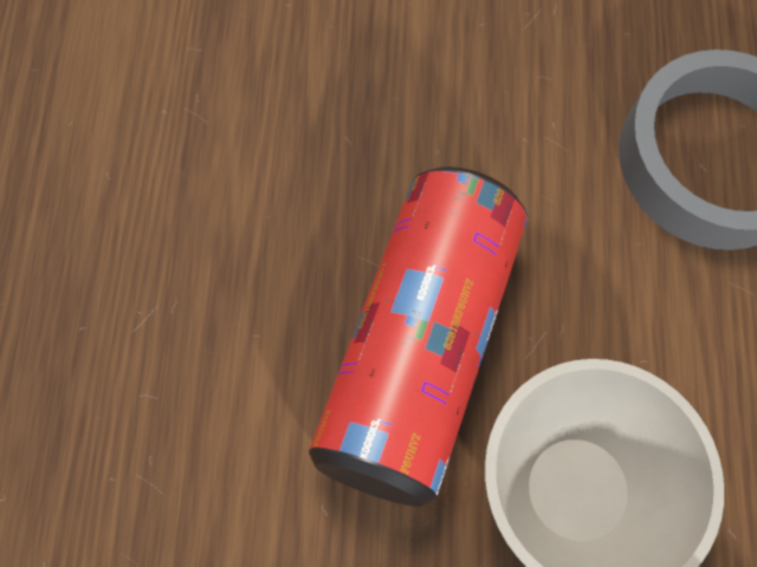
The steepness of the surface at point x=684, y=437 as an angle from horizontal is 67 deg.
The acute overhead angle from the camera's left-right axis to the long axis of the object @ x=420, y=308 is 70 deg.
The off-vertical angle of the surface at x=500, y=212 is 59 deg.
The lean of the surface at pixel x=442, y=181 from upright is 60 deg.
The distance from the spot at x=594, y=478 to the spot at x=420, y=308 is 4 inches.
